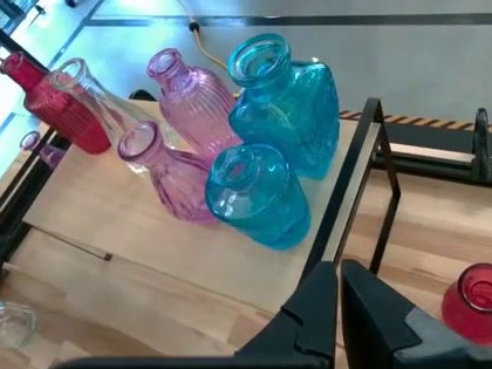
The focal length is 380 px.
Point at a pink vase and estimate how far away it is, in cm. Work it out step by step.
Pixel: (197, 101)
Edge pixels: (170, 125), (218, 78)
Size in pixels = √((218 − 170)² + (125 − 78)²) = 67 px
Actual size ≈ 5.7 cm
Depth = focal length × actual size / size in pixels = 380 × 5.7 / 67 = 32.3 cm
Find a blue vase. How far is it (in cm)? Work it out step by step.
Pixel: (284, 117)
Edge pixels: (262, 143), (309, 62)
Size in pixels = √((309 − 262)² + (143 − 62)²) = 94 px
Actual size ≈ 6.9 cm
Depth = focal length × actual size / size in pixels = 380 × 6.9 / 94 = 27.9 cm
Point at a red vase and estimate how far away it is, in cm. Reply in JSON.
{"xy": [52, 104], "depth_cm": 41.0}
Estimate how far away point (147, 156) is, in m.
0.286
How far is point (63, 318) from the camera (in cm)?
56.6
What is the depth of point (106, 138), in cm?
46.9
